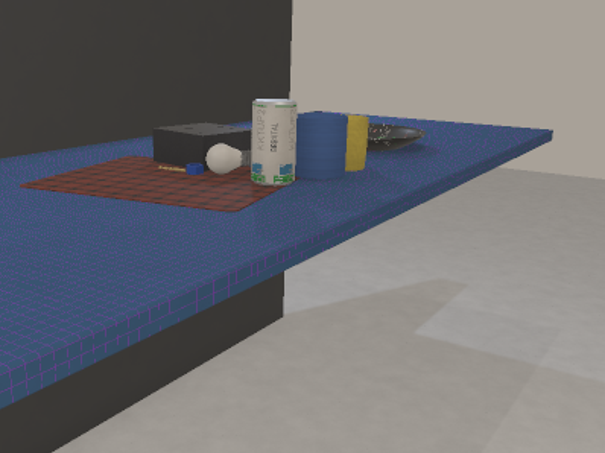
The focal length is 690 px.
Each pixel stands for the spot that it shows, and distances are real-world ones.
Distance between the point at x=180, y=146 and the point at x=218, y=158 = 107 millimetres
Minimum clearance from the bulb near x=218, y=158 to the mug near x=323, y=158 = 29 millimetres
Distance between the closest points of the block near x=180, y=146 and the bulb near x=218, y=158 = 12 millimetres
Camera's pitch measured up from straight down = 75°
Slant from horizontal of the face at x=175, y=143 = 90°
